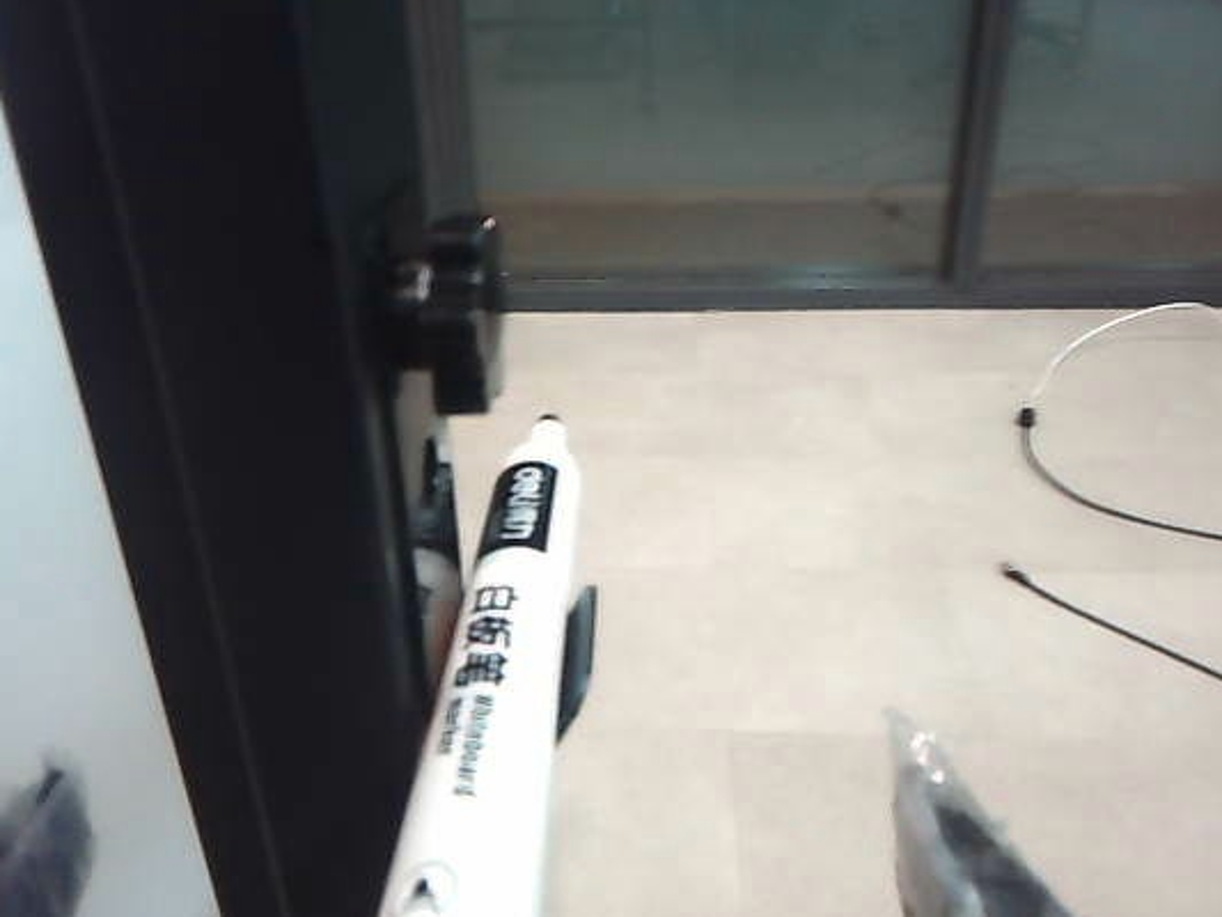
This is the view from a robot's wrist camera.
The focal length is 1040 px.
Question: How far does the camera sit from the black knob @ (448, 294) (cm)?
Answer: 10.7 cm

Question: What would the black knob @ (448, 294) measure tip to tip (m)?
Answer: 0.021 m

